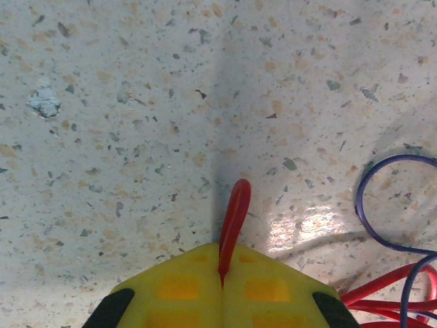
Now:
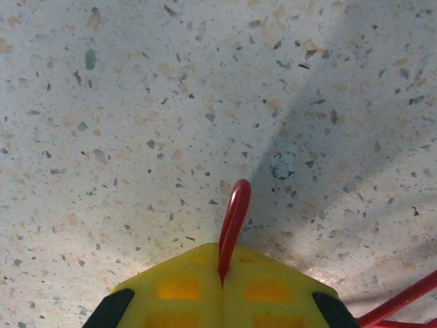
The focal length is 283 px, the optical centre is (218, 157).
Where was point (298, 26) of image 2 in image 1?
out of view
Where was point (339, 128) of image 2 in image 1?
[76, 39]
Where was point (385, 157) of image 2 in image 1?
[139, 50]
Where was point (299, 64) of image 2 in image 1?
out of view
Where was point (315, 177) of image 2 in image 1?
[84, 100]
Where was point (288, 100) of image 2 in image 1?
[7, 31]
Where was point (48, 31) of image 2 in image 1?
out of view
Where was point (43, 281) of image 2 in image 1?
out of view
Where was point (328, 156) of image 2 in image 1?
[83, 73]
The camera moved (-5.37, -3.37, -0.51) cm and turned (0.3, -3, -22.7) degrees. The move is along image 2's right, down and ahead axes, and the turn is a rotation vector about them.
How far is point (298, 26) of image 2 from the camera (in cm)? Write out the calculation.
Same point in image 1: out of view, so can't triangulate
Depth by eye: about 7.5 cm
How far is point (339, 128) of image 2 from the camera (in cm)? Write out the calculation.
Same point in image 1: (76, 39)
Lens distortion: small
With the camera's turn undone = (76, 39) rotated by (-0.3, 3, 22.7) degrees = (148, 1)
Shift in x = 148 - 339 = -191 px
Pixels from centre = 148 - 218 = -70 px
Depth = (focal length * move right - pixels from centre * move ahead) / shift = (283 * (-5.37) - (-70) * (-0.51)) / (-191) = (-1519.71 - 35.7) / (-191) = -1555.41 / (-191) = 8.1 cm
